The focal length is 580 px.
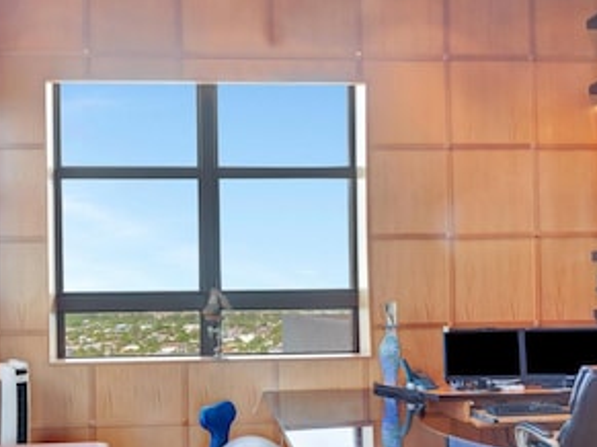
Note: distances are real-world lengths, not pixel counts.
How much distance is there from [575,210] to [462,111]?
105 cm

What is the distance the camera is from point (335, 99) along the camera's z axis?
449 centimetres

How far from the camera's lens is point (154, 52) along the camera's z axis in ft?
13.2

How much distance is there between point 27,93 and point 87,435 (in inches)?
91.1

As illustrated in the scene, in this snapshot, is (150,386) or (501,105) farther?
(501,105)

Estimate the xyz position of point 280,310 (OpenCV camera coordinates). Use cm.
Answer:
(-15, 64, 418)

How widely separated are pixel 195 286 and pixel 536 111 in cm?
269

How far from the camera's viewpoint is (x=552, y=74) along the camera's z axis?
4.59 metres

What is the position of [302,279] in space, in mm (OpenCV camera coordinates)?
(10, 422, 4253)

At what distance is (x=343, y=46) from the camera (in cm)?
430

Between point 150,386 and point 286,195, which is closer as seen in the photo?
point 150,386

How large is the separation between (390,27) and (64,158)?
2449mm

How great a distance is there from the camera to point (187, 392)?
3.72 metres

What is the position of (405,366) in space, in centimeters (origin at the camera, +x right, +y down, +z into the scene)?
(66, 92, 376)

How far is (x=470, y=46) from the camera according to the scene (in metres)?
4.49

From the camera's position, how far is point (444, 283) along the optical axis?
13.9 feet

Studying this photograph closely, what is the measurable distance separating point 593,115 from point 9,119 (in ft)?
13.3

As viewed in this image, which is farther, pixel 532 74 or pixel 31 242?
pixel 532 74

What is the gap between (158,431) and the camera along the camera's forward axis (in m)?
3.63

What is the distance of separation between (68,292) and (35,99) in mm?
1313

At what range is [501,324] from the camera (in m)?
4.20
